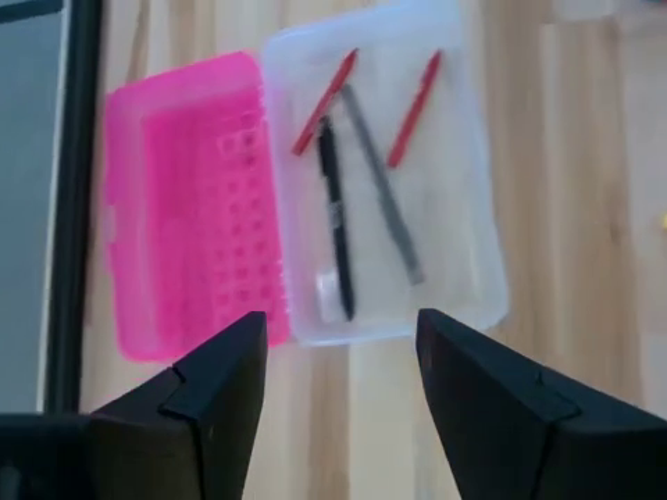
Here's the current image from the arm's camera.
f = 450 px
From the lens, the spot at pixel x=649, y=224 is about 11.1 inches away.
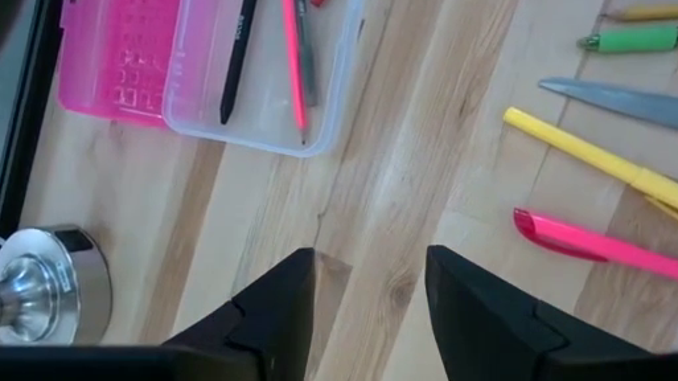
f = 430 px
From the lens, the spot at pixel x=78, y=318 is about 14.1 inches away.
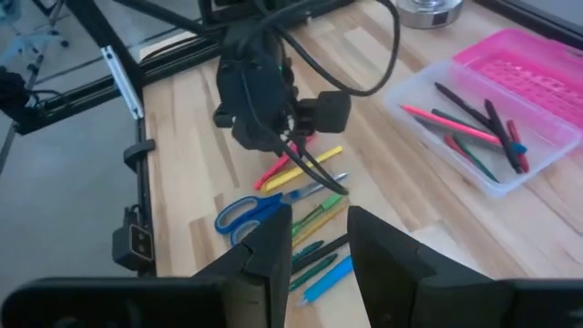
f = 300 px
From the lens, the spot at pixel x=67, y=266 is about 58.9 inches away.
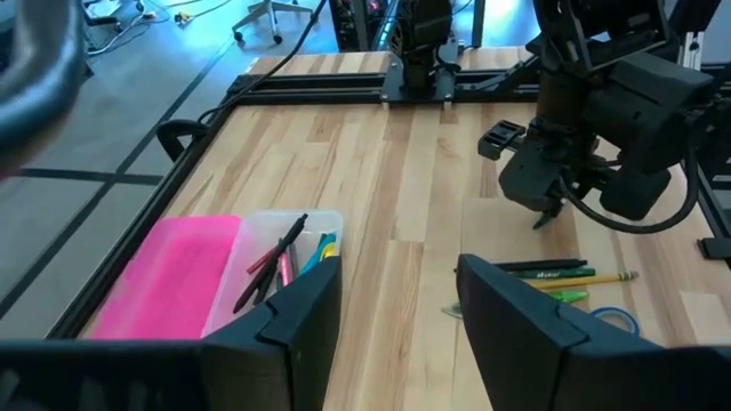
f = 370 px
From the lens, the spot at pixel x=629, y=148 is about 10.7 inches away.
